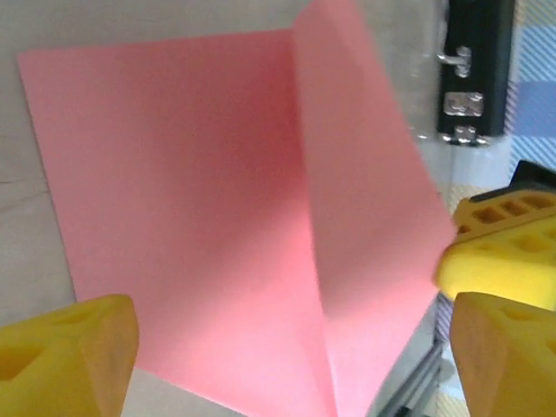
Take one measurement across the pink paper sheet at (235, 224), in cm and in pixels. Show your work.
Actual size ≈ 12.3 cm
Edge pixels: (70, 266), (426, 177)
Size in the image = √((426 − 70)² + (266 − 177)²) = 367 px
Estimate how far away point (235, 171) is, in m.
0.213
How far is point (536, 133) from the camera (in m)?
0.679
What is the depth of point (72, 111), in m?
0.146
